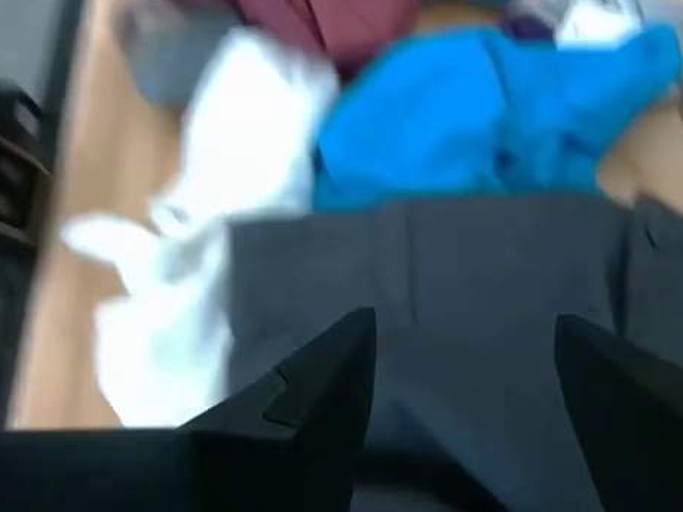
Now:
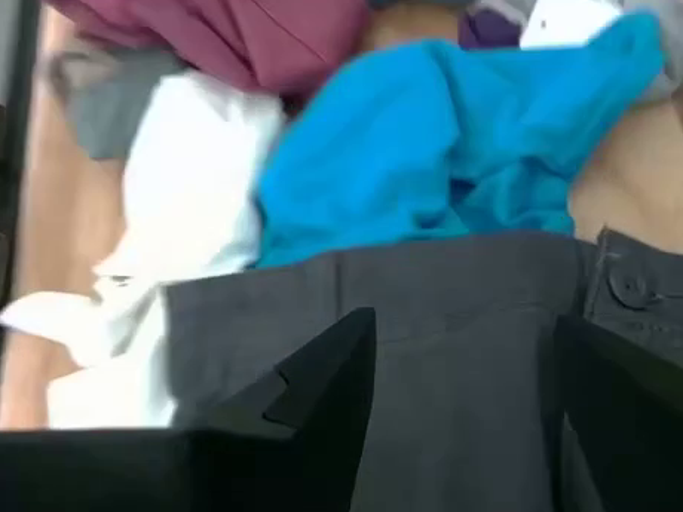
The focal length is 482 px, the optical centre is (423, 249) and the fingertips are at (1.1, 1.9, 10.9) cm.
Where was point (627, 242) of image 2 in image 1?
[660, 210]
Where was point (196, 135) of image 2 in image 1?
[260, 90]
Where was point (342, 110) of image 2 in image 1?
[400, 81]
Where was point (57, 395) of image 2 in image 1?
[102, 321]
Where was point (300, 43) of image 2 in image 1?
[363, 22]
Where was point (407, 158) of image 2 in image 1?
[458, 128]
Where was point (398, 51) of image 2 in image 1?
[453, 39]
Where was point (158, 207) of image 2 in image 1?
[219, 149]
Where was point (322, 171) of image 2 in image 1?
[380, 132]
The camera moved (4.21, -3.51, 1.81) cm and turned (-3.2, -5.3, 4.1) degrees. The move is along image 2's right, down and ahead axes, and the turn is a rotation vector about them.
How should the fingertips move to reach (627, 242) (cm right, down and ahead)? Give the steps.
Same point in image 1: (660, 210)
Lens distortion: small
Corrected for the turn = (660, 210) rotated by (3.2, 5.3, -4.1) degrees = (715, 160)
Shift in x = 715 − 627 = 88 px
Pixels from centre = 715 − 423 = 292 px
Depth = (focal length × move right − pixels from centre × move ahead) ÷ shift = (482 × 4.21 − 292 × 1.81) ÷ 88 = (2029.22 − 528.52) ÷ 88 = 1500.7 ÷ 88 = 17.1 cm
Right of the camera = (x − centre x) × depth ÷ focal length = (627 − 423) × 17.1 ÷ 482 = 7.2 cm
Down from the camera = (y − centre y) × depth ÷ focal length = (242 − 249) × 17.1 ÷ 482 = -0.2 cm
From the fingertips = (right, down, depth) − fingertips = (7.2, -0.2, 17.1) − (1.1, 1.9, 10.9) = (6.1, -2.1, 6.2) cm
Is that point where the fingertips would close? no
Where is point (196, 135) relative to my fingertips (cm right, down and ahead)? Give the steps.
Same point in image 1: (260, 90)
Lens distortion: small
Corrected for the turn = (260, 90) rotated by (3.2, 5.3, -4.1) degrees = (294, 75)
Shift in x = 294 − 196 = 98 px
Pixels from centre = 294 − 423 = -129 px
Depth = (focal length × move right − pixels from centre × move ahead) ÷ shift = (482 × 4.21 − (-129) × 1.81) ÷ 98 = (2029.22 − (-233.49)) ÷ 98 = 2262.71 ÷ 98 = 23.1 cm
Right of the camera = (x − centre x) × depth ÷ focal length = (196 − 423) × 23.1 ÷ 482 = -10.9 cm
Down from the camera = (y − centre y) × depth ÷ focal length = (135 − 249) × 23.1 ÷ 482 = -5.5 cm
From the fingertips = (right, down, depth) − fingertips = (-10.9, -5.5, 23.1) − (1.1, 1.9, 10.9) = (-12.0, -7.4, 12.2) cm
Is that point where the fingertips would close? no
